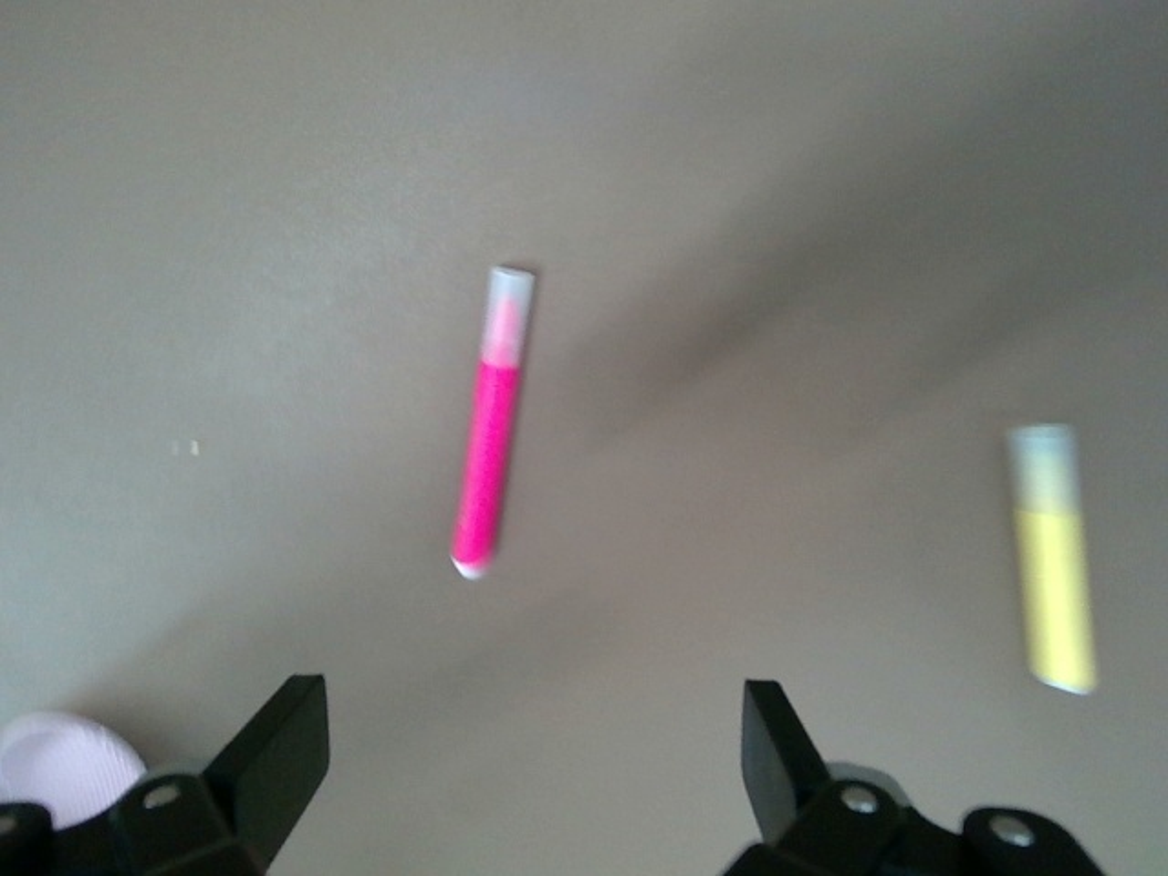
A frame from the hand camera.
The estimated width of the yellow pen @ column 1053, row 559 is 3.0 centimetres.
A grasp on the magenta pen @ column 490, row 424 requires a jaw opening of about 1.8 centimetres.
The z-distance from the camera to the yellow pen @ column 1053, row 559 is 30.4 centimetres.
